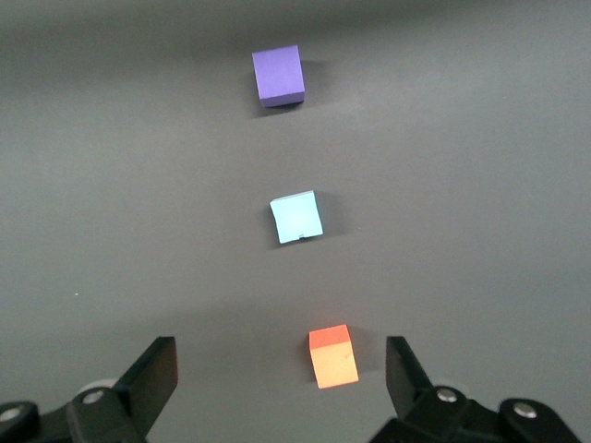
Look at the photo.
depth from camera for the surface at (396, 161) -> 21.2 inches.
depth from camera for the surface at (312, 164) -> 21.3 inches.
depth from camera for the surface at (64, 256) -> 22.2 inches.
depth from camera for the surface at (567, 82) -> 20.5 inches.
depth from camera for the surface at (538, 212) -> 21.5 inches.
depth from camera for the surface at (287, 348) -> 22.7 inches.
